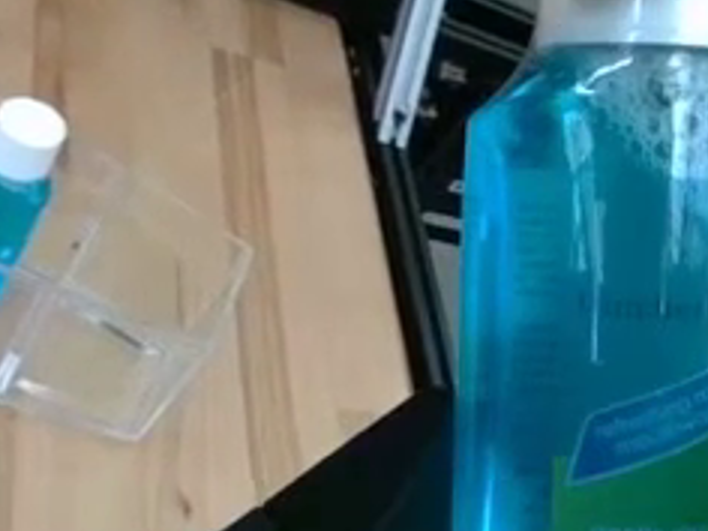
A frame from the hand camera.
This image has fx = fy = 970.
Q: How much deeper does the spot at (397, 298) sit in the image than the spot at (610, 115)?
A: 457 mm
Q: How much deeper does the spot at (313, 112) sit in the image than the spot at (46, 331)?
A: 171 mm
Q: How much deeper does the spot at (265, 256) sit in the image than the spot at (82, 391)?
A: 92 mm
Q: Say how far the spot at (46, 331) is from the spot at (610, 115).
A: 373 mm
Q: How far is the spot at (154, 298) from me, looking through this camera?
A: 462 mm
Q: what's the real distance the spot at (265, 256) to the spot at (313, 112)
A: 125 mm
